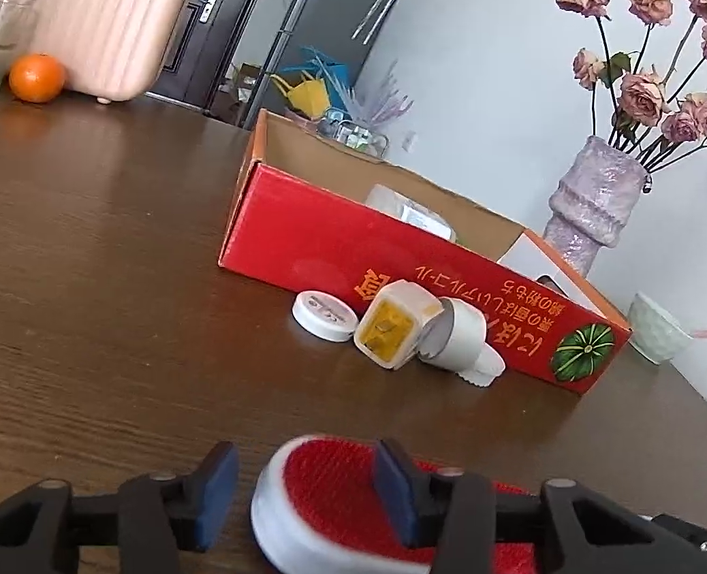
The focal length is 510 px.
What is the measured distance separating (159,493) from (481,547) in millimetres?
61

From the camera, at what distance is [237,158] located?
0.55 m

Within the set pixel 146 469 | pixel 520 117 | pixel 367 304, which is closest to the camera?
pixel 146 469

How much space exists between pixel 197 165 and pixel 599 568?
474 millimetres

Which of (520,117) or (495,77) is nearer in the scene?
(520,117)

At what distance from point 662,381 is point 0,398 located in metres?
0.72

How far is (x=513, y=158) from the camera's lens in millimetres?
1409

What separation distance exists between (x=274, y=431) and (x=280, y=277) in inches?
5.06

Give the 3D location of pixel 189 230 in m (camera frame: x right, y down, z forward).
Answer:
(-0.111, -0.040, 0.335)

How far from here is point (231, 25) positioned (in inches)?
164.85

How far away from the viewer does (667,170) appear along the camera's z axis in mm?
861

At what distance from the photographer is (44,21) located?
458mm

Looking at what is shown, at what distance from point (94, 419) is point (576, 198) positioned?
77.2 centimetres

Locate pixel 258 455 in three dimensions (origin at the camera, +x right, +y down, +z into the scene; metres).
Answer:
(-0.037, 0.066, 0.189)

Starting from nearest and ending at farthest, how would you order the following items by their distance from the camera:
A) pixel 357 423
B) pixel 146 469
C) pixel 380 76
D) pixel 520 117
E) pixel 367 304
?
pixel 146 469
pixel 357 423
pixel 367 304
pixel 520 117
pixel 380 76

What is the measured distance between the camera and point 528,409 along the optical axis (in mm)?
333

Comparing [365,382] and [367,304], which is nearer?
[365,382]

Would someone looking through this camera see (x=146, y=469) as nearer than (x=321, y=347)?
Yes

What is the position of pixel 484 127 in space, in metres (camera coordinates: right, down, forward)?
(0.436, -0.528, 1.588)

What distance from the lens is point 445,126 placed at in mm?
1832

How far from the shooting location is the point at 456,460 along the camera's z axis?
0.801ft

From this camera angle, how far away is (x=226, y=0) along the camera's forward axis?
4.07 meters

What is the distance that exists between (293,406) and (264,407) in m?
0.01
